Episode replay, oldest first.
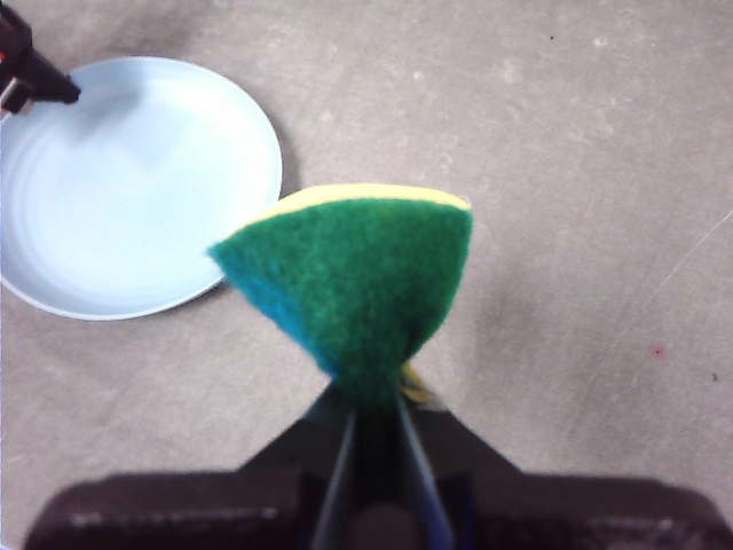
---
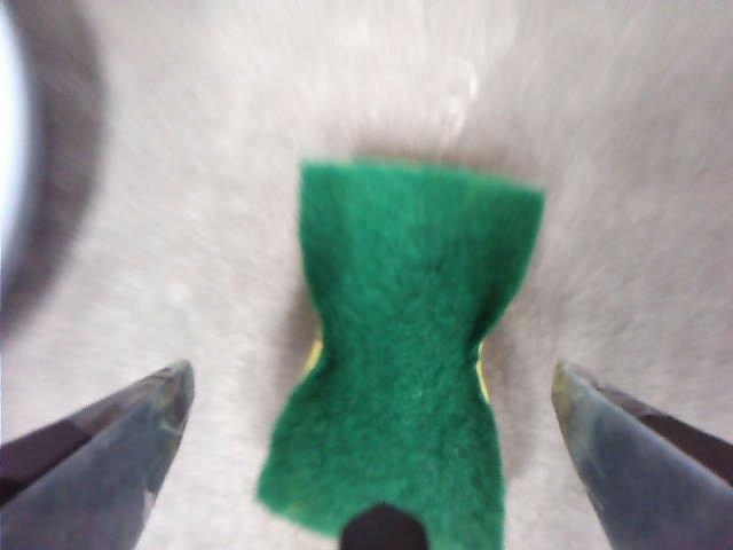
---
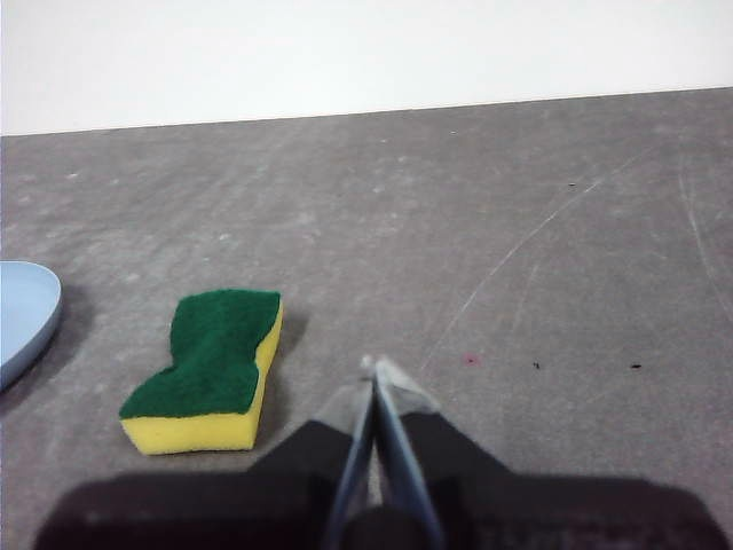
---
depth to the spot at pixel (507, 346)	31.4 cm.
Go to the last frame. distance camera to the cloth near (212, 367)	27.4 cm.
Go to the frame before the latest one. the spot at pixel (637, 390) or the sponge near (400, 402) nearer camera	The sponge near (400, 402).
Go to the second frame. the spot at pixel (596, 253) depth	16.5 cm.
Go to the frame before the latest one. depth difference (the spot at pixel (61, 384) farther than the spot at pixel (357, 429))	4.3 cm.
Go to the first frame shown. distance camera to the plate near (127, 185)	37.4 cm.
